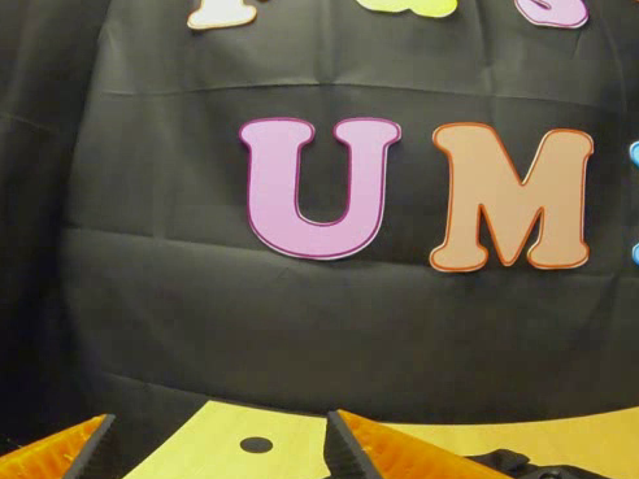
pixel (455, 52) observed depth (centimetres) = 71.8
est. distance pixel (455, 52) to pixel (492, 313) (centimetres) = 56.4
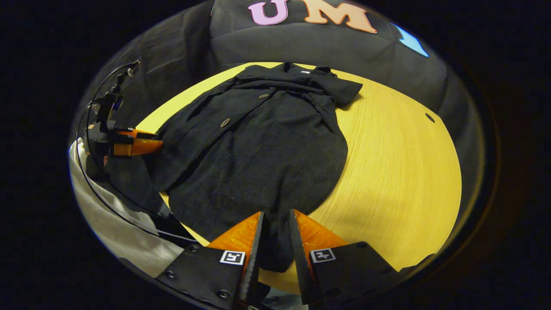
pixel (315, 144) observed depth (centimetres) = 20.1
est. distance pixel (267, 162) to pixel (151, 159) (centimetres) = 25.3
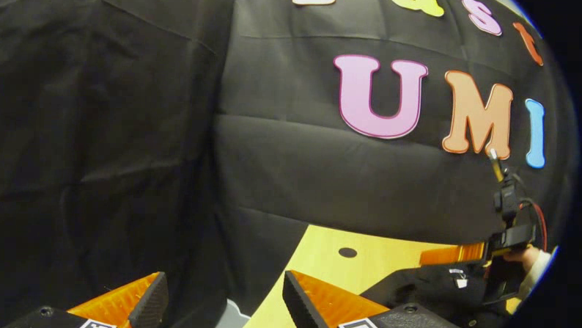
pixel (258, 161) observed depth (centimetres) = 81.2
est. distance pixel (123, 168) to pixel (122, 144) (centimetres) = 5.9
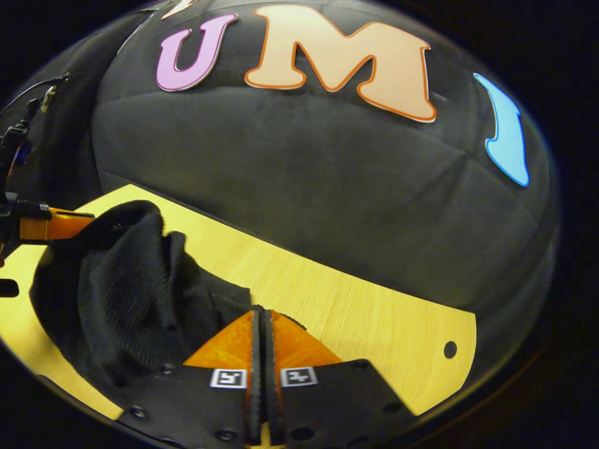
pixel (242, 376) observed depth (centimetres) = 5.2
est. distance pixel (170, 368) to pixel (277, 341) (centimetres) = 5.8
